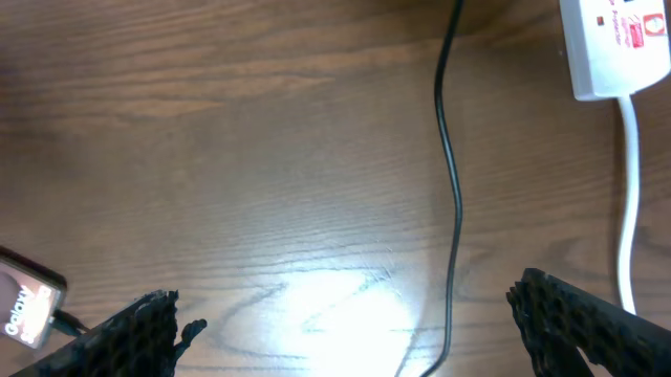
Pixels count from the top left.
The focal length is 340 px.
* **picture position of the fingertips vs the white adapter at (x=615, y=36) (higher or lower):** Lower
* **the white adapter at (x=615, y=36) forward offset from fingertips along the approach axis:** 21.6 centimeters
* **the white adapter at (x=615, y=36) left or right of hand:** Right
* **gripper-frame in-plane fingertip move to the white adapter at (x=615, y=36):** Right by 21.8 centimeters / up by 6.9 centimeters
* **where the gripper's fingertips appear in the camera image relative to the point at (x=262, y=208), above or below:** Below
